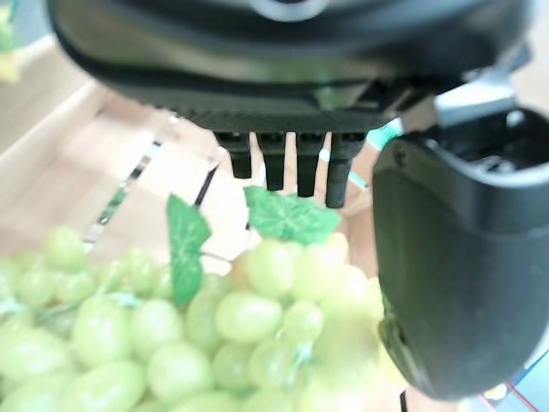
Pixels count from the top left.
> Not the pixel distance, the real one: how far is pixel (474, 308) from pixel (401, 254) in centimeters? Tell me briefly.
That's roughly 1.9 cm.
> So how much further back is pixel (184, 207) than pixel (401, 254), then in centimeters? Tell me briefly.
Around 7.9 cm, I think.
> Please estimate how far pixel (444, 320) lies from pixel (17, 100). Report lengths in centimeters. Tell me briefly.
Roughly 27.6 cm.
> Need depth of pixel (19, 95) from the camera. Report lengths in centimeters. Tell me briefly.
About 18.2 cm.
